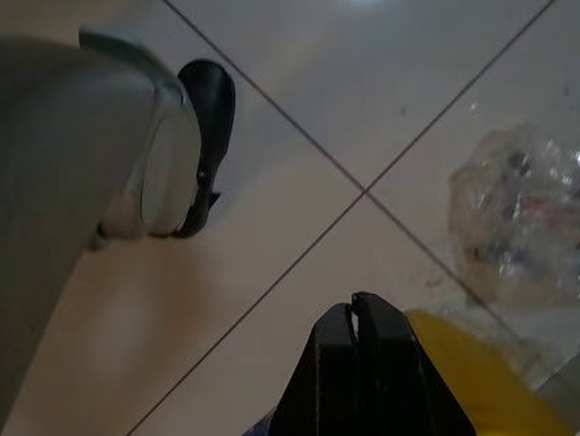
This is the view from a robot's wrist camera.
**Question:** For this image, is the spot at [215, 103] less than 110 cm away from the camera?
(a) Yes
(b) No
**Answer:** a

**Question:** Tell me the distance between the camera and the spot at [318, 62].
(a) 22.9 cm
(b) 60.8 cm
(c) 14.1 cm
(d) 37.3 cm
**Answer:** b

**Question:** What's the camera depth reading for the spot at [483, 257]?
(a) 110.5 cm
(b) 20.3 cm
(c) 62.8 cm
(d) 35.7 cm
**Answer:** c

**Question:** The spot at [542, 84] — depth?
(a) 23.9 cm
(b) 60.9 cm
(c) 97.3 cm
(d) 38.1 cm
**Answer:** b

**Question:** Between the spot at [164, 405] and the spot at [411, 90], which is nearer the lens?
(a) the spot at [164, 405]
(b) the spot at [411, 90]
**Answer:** b

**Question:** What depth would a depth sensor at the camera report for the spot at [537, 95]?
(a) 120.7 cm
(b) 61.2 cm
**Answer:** b

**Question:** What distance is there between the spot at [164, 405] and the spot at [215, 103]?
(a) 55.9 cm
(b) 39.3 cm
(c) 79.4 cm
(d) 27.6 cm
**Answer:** b

